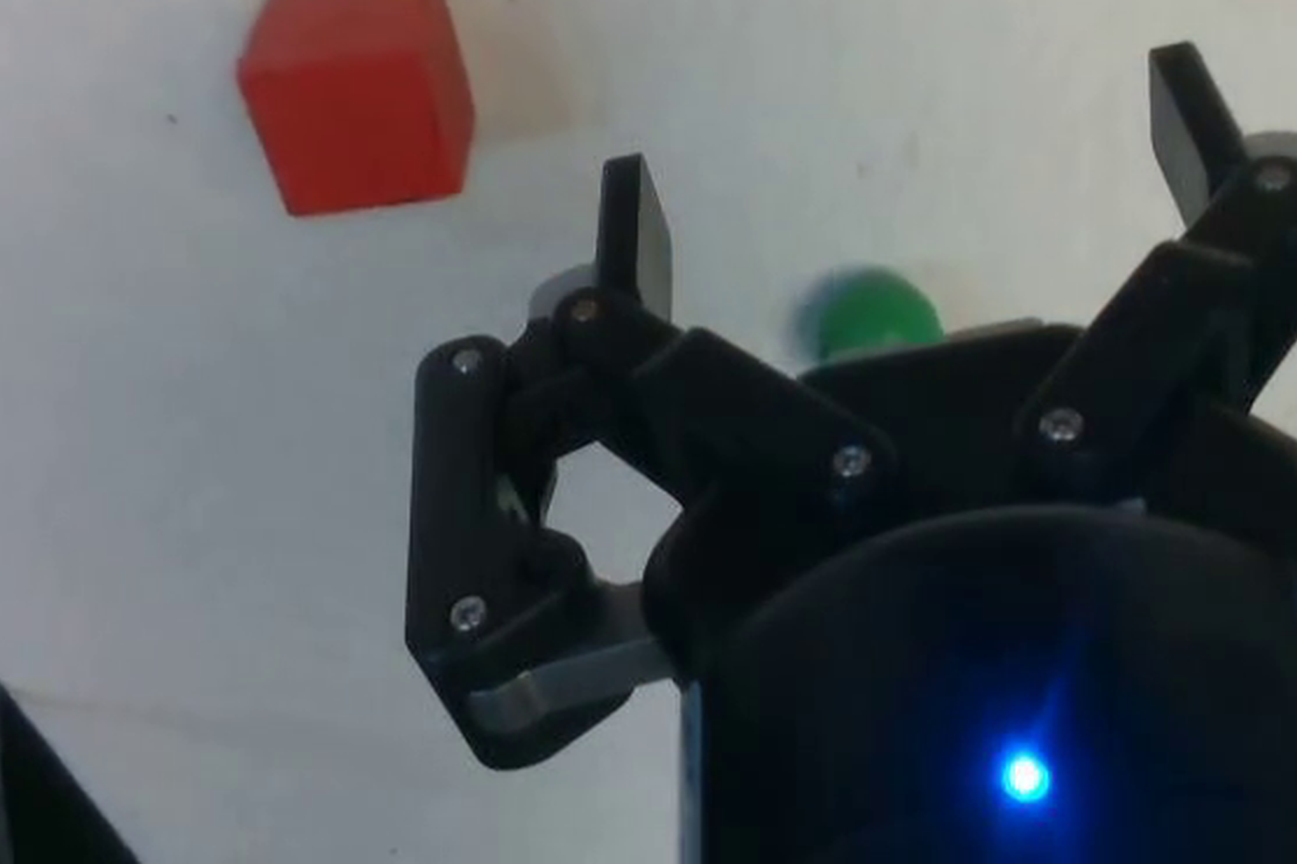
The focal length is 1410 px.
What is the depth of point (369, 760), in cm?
64.5
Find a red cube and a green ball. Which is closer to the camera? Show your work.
Red cube: pixel (352, 78), depth ≈ 37.2 cm
Green ball: pixel (869, 310), depth ≈ 46.0 cm
Compare the depths: 37.2 < 46.0
Answer: red cube
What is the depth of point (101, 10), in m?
0.412
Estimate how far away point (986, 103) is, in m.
0.445
